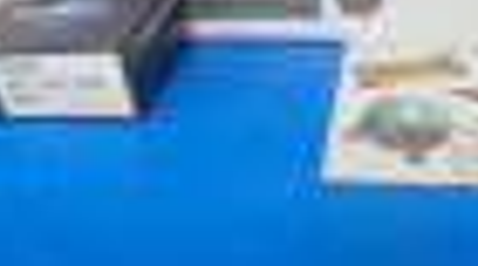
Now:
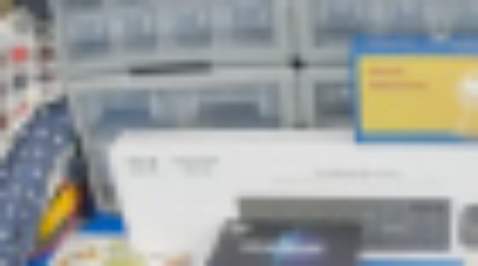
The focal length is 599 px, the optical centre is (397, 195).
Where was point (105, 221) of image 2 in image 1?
out of view
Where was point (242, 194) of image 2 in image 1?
out of view
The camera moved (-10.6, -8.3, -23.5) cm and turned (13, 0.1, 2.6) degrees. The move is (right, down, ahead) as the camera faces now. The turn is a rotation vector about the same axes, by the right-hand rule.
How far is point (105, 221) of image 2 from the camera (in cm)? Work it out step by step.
Same point in image 1: out of view, so can't triangulate
Estimated depth ≈ 70.1 cm
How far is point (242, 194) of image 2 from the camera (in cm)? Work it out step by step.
Same point in image 1: out of view, so can't triangulate
Estimated depth ≈ 59.9 cm
